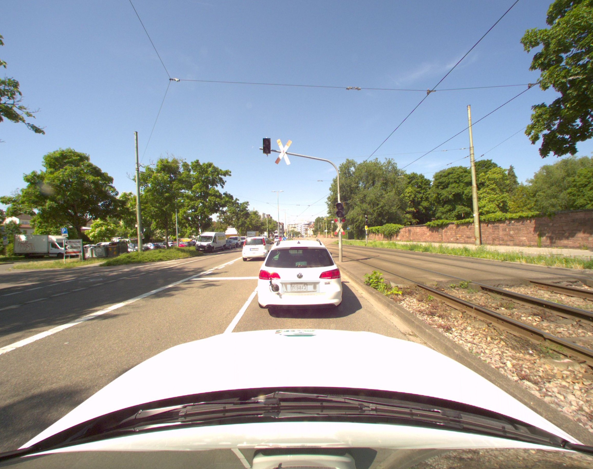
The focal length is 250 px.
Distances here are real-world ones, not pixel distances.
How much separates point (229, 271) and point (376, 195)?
143 ft

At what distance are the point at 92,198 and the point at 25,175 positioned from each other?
4.58 m

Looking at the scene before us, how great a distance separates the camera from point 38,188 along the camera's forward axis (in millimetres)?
20616

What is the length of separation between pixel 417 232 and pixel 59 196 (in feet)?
119

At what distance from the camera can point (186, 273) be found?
10769 millimetres

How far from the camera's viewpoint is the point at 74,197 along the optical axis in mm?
19313

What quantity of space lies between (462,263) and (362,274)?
16.9ft

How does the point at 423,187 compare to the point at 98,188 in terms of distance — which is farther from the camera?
the point at 423,187

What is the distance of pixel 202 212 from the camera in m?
32.5

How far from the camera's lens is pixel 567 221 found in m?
13.7

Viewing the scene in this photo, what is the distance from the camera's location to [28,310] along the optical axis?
5719 millimetres

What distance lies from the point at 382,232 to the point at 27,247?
50200 millimetres

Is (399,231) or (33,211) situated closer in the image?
(33,211)

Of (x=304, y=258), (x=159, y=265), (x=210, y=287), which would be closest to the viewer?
(x=304, y=258)

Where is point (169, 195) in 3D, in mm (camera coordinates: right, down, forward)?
(-11519, -3527, 22511)

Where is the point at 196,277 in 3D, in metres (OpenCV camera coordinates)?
(-3.91, 1.64, 9.70)

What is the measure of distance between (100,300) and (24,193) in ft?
67.3

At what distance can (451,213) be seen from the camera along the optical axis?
253ft

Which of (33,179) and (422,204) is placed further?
(422,204)

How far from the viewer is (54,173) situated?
19.1 metres

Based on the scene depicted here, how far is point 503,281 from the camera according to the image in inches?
281

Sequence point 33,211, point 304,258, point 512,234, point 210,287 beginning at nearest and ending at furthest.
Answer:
point 304,258 < point 210,287 < point 512,234 < point 33,211

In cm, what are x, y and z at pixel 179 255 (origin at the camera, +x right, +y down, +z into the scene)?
(-1047, 188, 2218)
